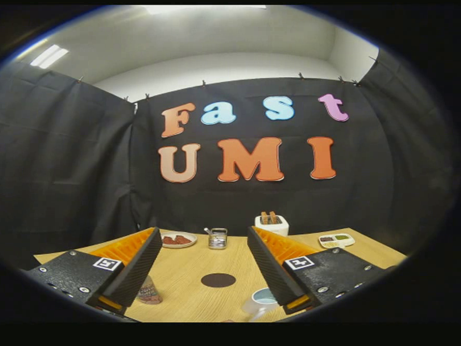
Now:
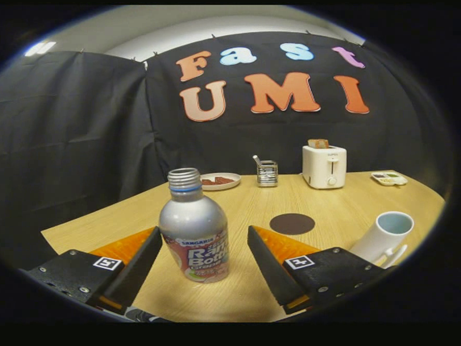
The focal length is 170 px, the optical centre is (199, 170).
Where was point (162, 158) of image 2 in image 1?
[135, 209]
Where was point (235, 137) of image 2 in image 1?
[201, 200]
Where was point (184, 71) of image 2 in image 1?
[166, 126]
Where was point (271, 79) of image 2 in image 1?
[243, 145]
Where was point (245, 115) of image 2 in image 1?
[212, 181]
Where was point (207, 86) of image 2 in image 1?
[183, 147]
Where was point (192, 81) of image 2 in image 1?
[172, 138]
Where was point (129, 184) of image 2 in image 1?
[102, 227]
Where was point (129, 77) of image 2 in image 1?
[117, 121]
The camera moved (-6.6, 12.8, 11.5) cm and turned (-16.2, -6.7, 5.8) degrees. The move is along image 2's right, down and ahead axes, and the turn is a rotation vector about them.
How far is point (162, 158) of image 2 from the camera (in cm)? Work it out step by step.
Same point in image 1: (135, 209)
Lens distortion: too large to triangulate
Depth ≈ 128.9 cm
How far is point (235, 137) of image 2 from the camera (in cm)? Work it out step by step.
Same point in image 1: (201, 200)
Lens distortion: too large to triangulate
Depth ≈ 98.9 cm
